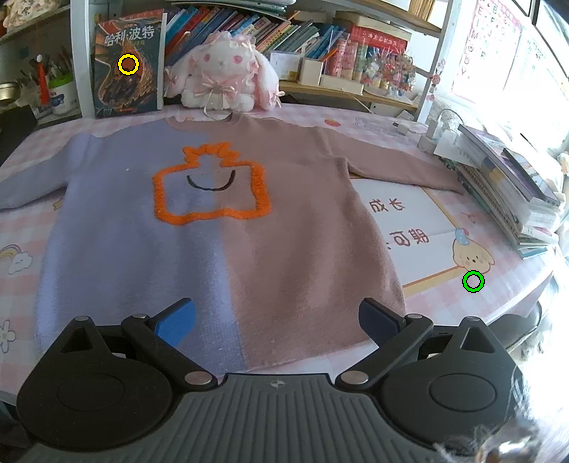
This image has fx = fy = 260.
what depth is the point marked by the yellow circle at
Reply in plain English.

Looks like 399mm.

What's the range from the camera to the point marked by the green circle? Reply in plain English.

Looks like 276mm.

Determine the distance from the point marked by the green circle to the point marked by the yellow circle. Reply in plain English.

Close to 713mm.

